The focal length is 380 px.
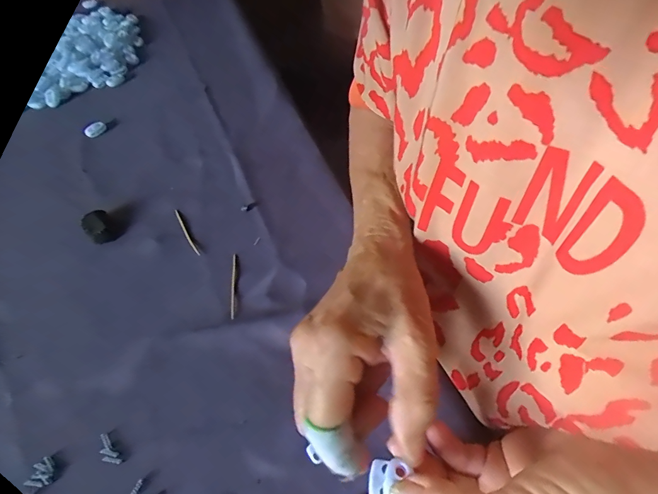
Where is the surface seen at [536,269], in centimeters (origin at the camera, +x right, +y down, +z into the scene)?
(10.2, 1.1, 18.9)

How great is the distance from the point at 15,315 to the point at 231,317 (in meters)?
0.172

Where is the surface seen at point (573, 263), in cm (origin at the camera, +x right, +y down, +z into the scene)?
(10.4, 0.7, 16.3)

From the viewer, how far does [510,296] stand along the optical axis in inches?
8.23

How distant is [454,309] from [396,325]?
73 mm

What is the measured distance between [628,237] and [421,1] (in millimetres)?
142

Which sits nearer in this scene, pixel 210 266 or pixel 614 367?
pixel 614 367

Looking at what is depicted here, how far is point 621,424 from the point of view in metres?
0.165

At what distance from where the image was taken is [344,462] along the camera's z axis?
0.187 metres

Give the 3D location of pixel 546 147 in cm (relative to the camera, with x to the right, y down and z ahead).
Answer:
(8.8, -4.0, 15.4)

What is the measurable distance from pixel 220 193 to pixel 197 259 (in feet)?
0.232

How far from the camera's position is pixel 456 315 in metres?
0.248

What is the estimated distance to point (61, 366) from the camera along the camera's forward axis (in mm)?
276

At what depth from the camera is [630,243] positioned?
0.468ft

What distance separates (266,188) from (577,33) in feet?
0.933

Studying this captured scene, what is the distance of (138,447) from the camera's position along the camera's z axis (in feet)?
0.795

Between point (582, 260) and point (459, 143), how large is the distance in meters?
0.075

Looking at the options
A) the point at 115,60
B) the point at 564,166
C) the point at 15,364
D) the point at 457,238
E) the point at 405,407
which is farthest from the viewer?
the point at 115,60

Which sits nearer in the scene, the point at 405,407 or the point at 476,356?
the point at 405,407

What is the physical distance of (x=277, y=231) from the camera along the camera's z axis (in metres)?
0.345

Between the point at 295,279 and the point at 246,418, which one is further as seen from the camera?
the point at 295,279

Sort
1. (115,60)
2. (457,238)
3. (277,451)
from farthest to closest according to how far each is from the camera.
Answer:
(115,60), (277,451), (457,238)

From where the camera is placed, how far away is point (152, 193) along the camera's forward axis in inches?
14.30
